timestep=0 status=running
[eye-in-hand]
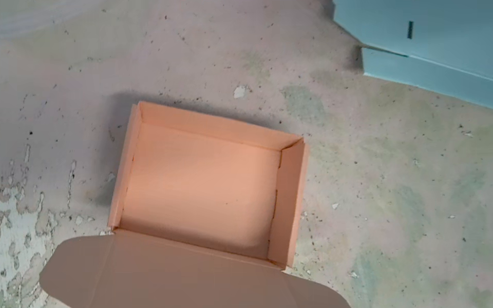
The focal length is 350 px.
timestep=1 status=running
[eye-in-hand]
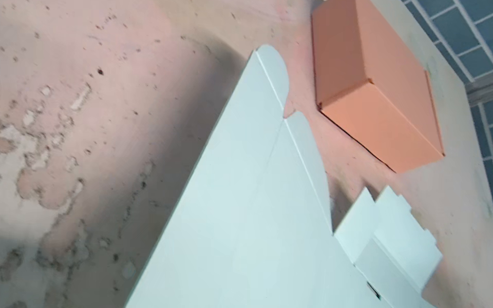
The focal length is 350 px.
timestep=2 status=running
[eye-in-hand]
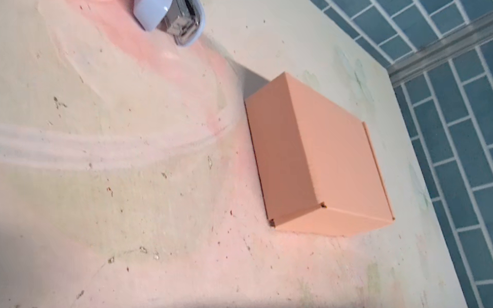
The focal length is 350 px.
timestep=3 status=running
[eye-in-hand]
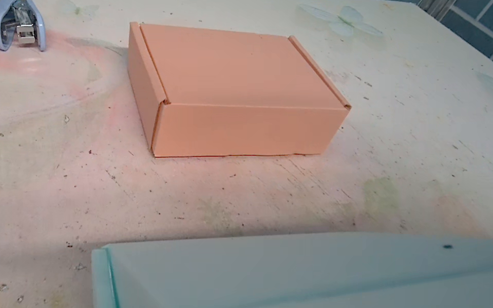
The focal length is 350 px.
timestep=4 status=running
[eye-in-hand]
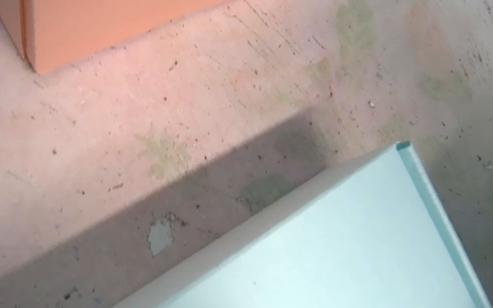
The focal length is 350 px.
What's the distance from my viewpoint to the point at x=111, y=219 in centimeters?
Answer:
~12 cm.
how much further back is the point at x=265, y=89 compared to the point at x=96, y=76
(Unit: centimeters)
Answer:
~5 cm.
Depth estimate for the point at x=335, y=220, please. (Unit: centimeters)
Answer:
~13 cm.
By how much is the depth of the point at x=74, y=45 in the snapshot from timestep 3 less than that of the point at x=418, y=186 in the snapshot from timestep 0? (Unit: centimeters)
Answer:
9 cm.
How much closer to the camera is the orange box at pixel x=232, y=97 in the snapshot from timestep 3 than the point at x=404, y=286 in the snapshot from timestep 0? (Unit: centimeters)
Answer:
12 cm.
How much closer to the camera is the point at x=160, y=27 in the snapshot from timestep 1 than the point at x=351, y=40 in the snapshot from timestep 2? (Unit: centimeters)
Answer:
49 cm.
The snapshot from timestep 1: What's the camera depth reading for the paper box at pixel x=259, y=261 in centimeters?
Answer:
~18 cm.
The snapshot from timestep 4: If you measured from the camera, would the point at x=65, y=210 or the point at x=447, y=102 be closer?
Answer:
The point at x=65, y=210.
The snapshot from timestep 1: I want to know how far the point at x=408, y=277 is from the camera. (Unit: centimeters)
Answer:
~36 cm.
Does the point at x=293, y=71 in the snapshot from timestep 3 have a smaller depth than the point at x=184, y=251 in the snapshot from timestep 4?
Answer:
Nope.
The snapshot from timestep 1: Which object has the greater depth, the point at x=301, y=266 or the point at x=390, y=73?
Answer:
The point at x=390, y=73.
